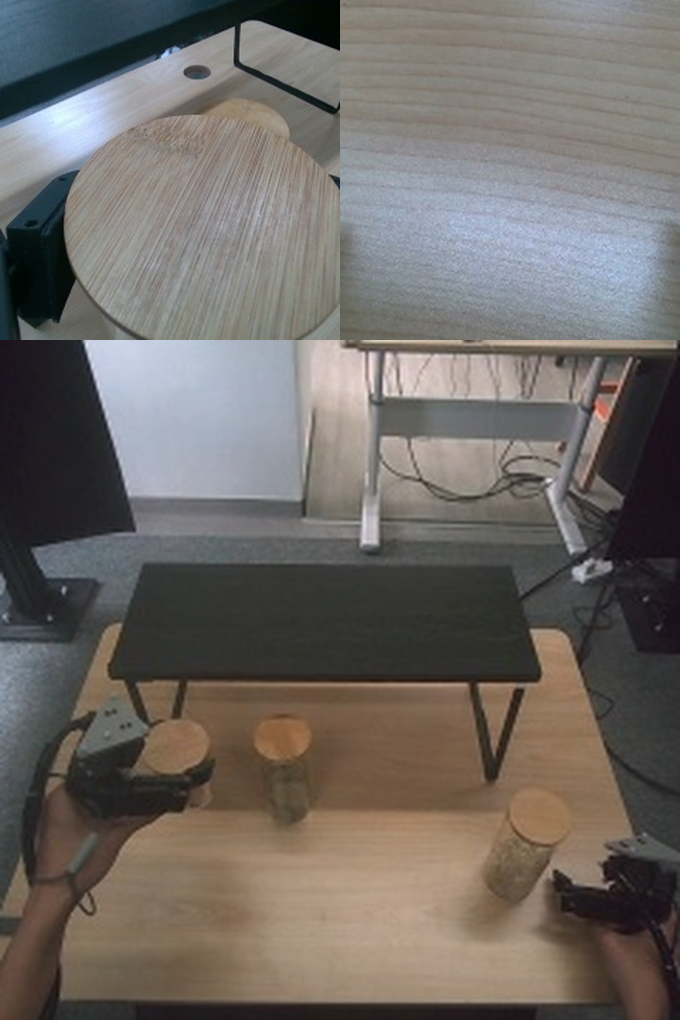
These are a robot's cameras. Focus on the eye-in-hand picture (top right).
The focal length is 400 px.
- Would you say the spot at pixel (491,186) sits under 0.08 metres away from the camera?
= no
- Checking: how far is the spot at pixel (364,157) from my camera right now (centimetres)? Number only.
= 10.8
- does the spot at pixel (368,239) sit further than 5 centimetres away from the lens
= yes
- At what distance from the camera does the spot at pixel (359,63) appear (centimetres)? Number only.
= 12.3
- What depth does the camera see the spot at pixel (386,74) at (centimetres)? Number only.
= 12.2
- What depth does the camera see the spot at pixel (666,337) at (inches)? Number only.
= 3.7
